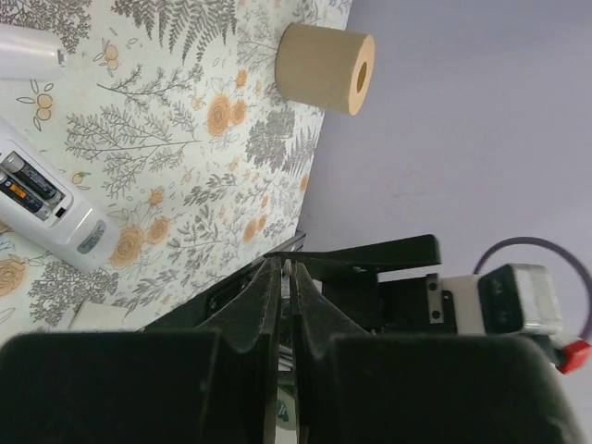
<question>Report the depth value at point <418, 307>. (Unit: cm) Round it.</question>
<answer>26 centimetres</answer>
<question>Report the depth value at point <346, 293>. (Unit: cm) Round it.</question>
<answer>28 centimetres</answer>
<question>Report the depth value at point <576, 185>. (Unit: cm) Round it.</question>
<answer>64 centimetres</answer>
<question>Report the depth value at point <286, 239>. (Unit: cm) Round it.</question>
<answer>76 centimetres</answer>
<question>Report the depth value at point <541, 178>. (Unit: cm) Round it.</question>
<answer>66 centimetres</answer>
